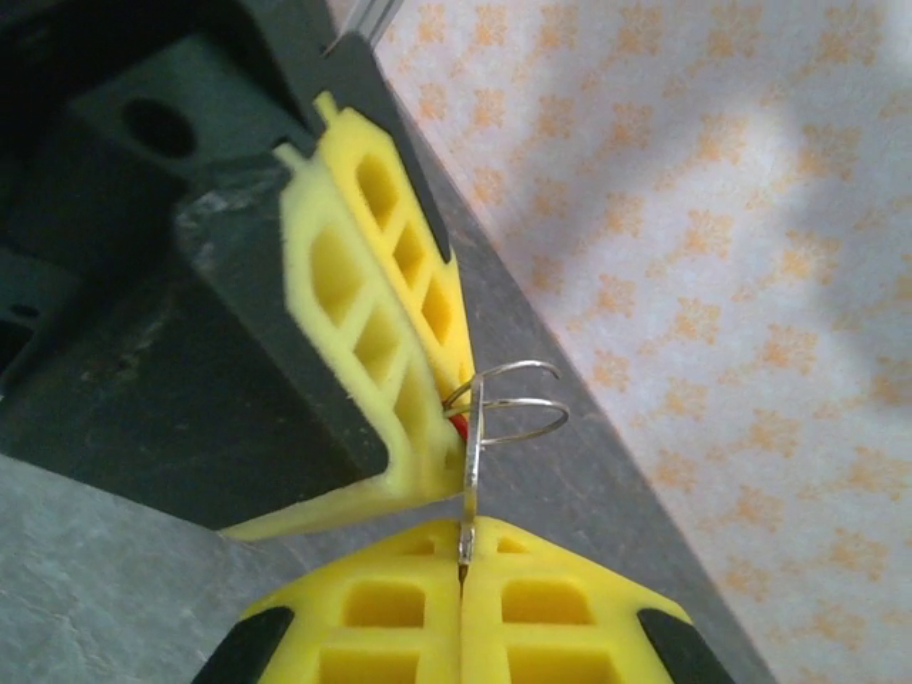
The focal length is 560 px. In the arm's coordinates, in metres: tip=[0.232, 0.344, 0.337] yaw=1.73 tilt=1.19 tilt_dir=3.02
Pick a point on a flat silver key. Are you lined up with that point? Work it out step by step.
Flat silver key: pixel (468, 485)
Spot straight below the gripper: below the picture
Error right in the picture ~ -0.005 m
Error up in the picture ~ 0.007 m
Picture right, in the arm's axes = (cos(yaw), sin(yaw)) = (cos(1.73), sin(1.73)) = (-0.159, 0.987)
Picture up, in the arm's axes = (-sin(yaw), cos(yaw)) = (-0.987, -0.159)
Move = error right * picture right + error up * picture up = -0.005 * (-0.159, 0.987) + 0.007 * (-0.987, -0.159) = (-0.006, -0.006) m
Goal = tip + move = (0.232, 0.344) + (-0.006, -0.006) = (0.226, 0.338) m
Length of the move = sqrt((-0.006)**2 + (-0.006)**2) = 0.008 m
Lined up (within 0.02 m)? 0.008 < 0.02, so yes
